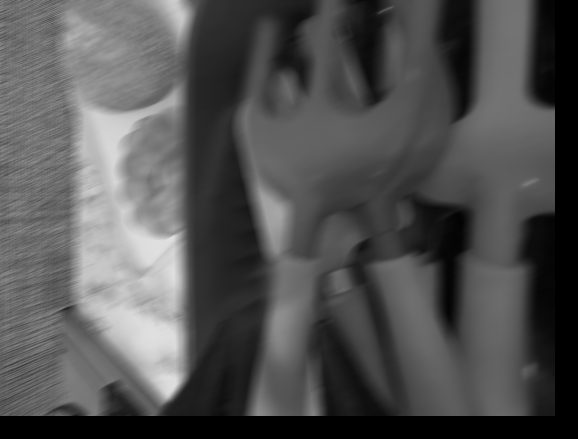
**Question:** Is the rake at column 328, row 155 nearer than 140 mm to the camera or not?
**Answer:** yes

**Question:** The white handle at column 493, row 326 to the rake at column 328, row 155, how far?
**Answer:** 77 mm

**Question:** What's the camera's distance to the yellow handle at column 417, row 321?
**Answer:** 80 mm

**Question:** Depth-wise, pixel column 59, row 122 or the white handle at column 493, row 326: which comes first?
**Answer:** the white handle at column 493, row 326

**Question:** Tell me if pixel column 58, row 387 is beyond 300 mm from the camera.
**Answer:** yes

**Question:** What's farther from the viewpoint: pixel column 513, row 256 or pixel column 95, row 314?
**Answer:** pixel column 95, row 314

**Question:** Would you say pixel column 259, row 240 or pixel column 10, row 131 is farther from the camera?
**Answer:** pixel column 10, row 131

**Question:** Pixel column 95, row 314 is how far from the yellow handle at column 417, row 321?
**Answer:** 436 mm

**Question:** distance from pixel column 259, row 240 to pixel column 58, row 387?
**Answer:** 609 mm

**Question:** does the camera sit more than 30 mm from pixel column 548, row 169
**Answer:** yes

